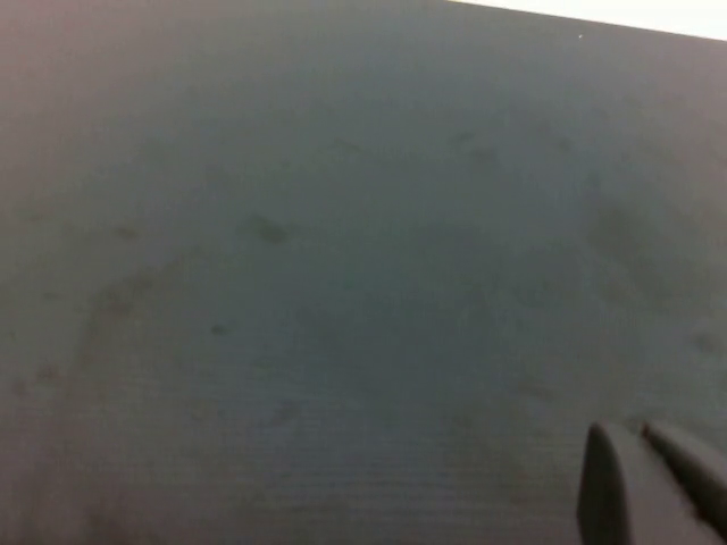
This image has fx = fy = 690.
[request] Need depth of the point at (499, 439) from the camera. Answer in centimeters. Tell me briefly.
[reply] Measured from the camera, the point at (499, 439) is 24.4 centimeters away.
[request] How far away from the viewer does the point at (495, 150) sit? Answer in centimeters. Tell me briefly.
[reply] From the viewpoint of this photo, the point at (495, 150) is 38.3 centimeters away.
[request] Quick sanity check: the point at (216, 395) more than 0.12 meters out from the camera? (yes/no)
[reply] Yes
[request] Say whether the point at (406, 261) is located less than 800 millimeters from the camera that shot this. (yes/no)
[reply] Yes
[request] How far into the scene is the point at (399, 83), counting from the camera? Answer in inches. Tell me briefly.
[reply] The z-distance from the camera to the point at (399, 83) is 16.4 inches.
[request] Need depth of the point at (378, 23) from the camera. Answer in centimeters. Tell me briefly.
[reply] From the lens, the point at (378, 23) is about 46.6 centimeters away.
